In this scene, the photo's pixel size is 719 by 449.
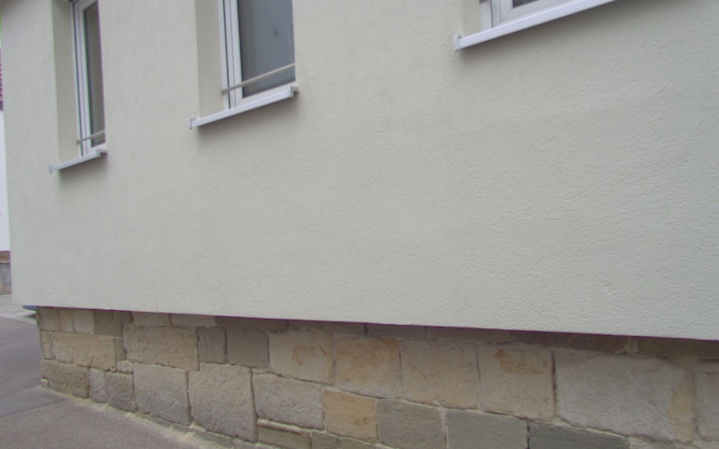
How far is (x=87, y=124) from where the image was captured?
463 cm

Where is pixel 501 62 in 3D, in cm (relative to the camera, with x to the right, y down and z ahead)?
(56, -63, 220)

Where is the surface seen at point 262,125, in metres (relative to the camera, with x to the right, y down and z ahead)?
(-0.55, -0.54, 2.99)

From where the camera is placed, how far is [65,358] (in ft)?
53.5

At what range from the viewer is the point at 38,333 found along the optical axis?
850 centimetres

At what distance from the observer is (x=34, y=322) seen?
9744 mm

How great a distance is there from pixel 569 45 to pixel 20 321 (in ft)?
36.0

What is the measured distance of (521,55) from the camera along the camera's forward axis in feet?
7.09

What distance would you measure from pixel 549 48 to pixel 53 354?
1802 cm

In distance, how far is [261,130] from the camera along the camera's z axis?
298 cm

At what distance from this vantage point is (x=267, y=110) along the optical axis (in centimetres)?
296

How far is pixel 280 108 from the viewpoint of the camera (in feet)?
9.55

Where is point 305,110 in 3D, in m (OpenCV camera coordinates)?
(-0.29, -0.57, 2.79)

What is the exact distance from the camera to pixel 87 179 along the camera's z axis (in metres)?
4.19
